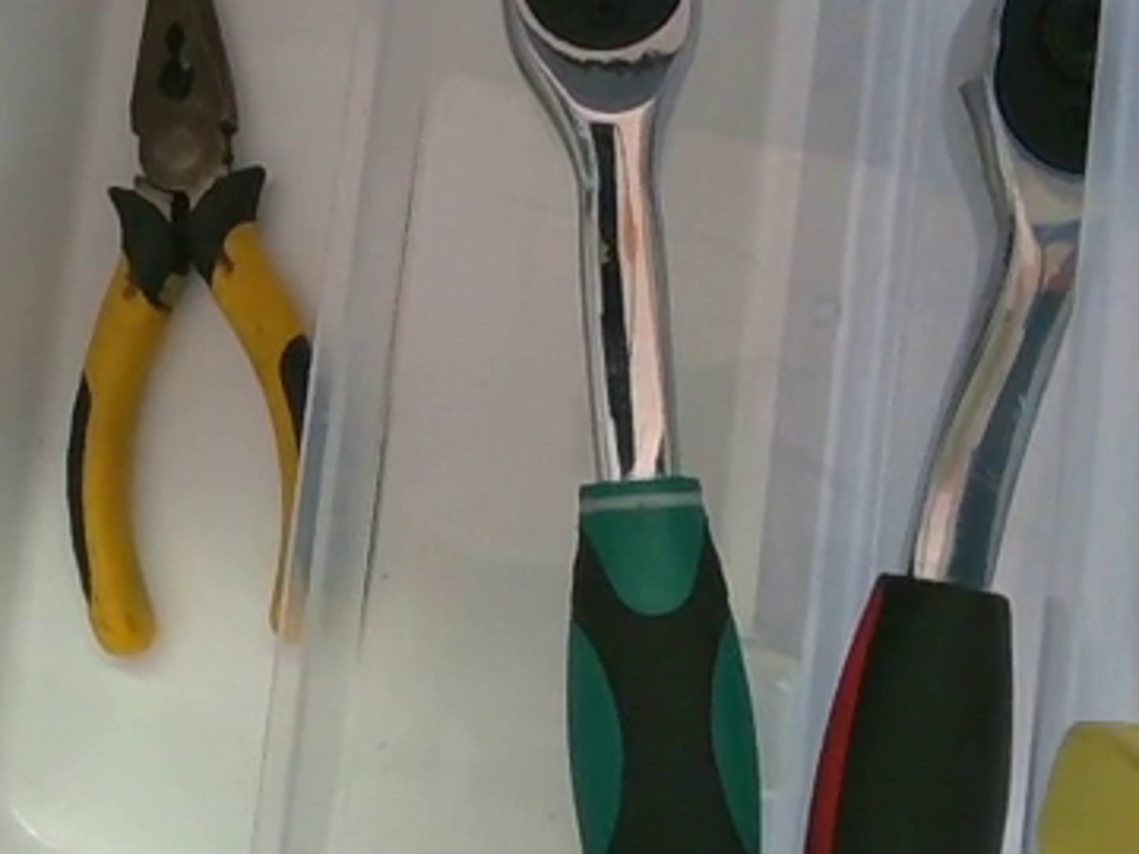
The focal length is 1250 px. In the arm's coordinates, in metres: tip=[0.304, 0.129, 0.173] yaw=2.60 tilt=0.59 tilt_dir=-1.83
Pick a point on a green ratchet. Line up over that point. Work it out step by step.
Green ratchet: pixel (634, 536)
Spot straight below the gripper: (562, 586)
Error right in the picture ~ 0.014 m
Error up in the picture ~ 0.015 m
Picture right, in the arm's axes = (cos(yaw), sin(yaw)) = (cos(2.60), sin(2.60)) = (-0.857, 0.516)
Picture up, in the arm's axes = (-sin(yaw), cos(yaw)) = (-0.516, -0.857)
Move = error right * picture right + error up * picture up = 0.014 * (-0.857, 0.516) + 0.015 * (-0.516, -0.857) = (-0.020, -0.006) m
New position = tip + move = (0.304, 0.129) + (-0.020, -0.006) = (0.284, 0.123) m
Distance to move = sqrt((-0.020)**2 + (-0.006)**2) = 0.021 m
Lined up before the move (within 0.02 m)? 0.021 >= 0.02, so no
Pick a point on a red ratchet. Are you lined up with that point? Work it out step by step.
Red ratchet: pixel (953, 627)
Spot straight below the gripper: (562, 586)
Error right in the picture ~ 0.054 m
Error up in the picture ~ 0.005 m (measured in the arm's xy plane; from this camera angle, the point appears below the landing spot)
Picture right, in the arm's axes = (cos(yaw), sin(yaw)) = (cos(2.60), sin(2.60)) = (-0.857, 0.516)
Picture up, in the arm's axes = (-sin(yaw), cos(yaw)) = (-0.516, -0.857)
Move = error right * picture right + error up * picture up = 0.054 * (-0.857, 0.516) + 0.005 * (-0.516, -0.857) = (-0.049, 0.024) m
New position = tip + move = (0.304, 0.129) + (-0.049, 0.024) = (0.255, 0.153) m
Distance to move = sqrt((-0.049)**2 + 0.024**2) = 0.055 m
Lined up (within 0.02 m)? 0.055 >= 0.02, so no
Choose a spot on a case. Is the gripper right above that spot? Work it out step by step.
Case: pixel (1, 846)
Spot straight below the gripper: (562, 586)
Error right in the picture ~ -0.118 m
Error up in the picture ~ -0.057 m
Picture right, in the arm's axes = (cos(yaw), sin(yaw)) = (cos(2.60), sin(2.60)) = (-0.857, 0.516)
Picture up, in the arm's axes = (-sin(yaw), cos(yaw)) = (-0.516, -0.857)
Move = error right * picture right + error up * picture up = -0.118 * (-0.857, 0.516) + (-0.057) * (-0.516, -0.857) = (0.131, -0.012) m
New position = tip + move = (0.304, 0.129) + (0.131, -0.012) = (0.435, 0.117) m
Distance to move = sqrt(0.131**2 + (-0.012)**2) = 0.132 m
Lined up (within 0.02 m)? 0.132 >= 0.02, so no
